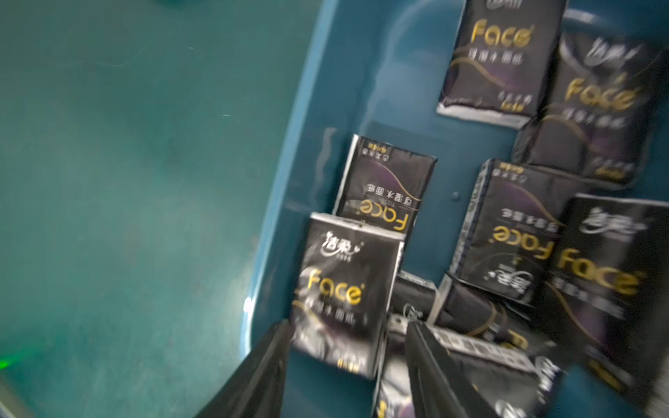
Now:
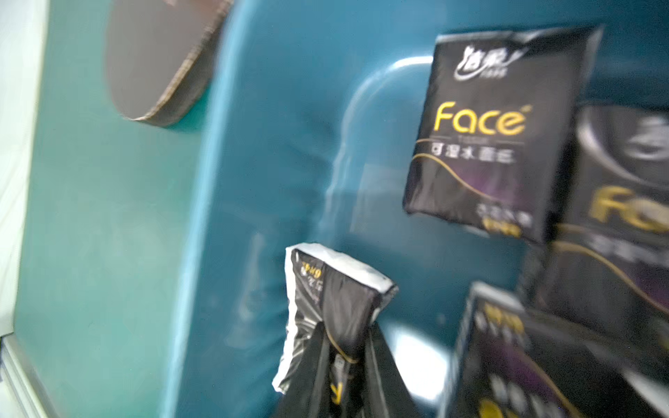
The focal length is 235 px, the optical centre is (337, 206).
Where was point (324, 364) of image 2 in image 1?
moved
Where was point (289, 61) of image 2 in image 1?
out of view
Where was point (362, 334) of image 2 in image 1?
moved
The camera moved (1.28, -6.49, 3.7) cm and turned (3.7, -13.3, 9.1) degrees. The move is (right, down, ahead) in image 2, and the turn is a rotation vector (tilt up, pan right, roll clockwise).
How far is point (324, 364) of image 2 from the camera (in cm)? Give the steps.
Match in image 1: it moved, so can't triangulate
Estimated depth ≈ 7.5 cm
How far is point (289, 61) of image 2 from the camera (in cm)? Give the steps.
Match in image 1: out of view, so can't triangulate
Estimated depth ≈ 8.6 cm
